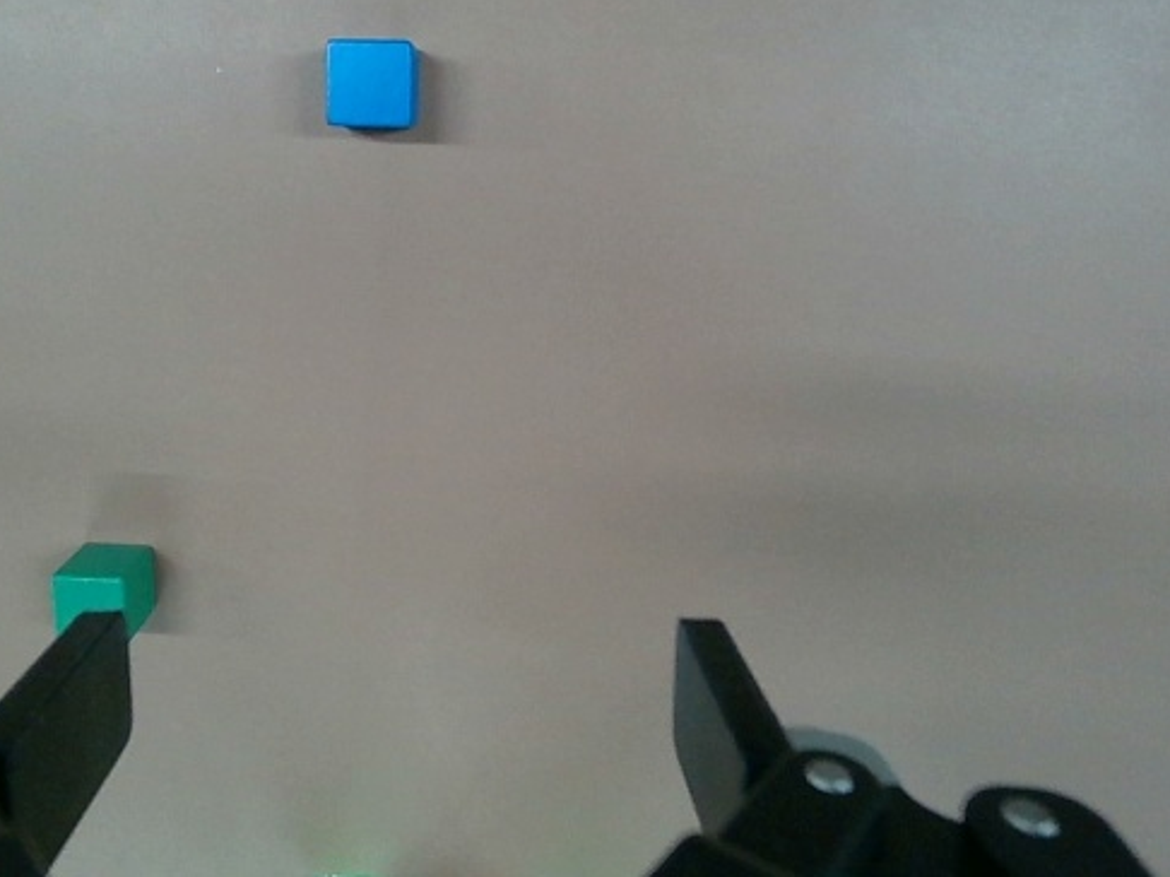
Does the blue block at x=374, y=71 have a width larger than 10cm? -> No.
